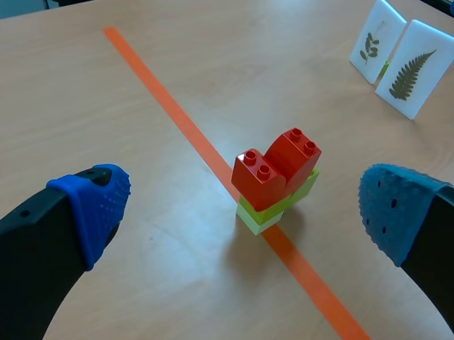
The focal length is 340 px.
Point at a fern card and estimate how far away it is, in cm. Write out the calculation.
Position in the image: (414, 68)
Opposite edges: (390, 103), (439, 31)
Apparent size = sqrt((439 - 390)^2 + (103 - 31)^2) = 87 px
True size ≈ 10.0 cm
Distance from the camera = focal length * true size / apparent size = 340 * 10.0 / 87 = 39.1 cm
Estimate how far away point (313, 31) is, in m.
0.526
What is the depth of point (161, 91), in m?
0.426
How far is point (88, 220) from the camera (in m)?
0.096
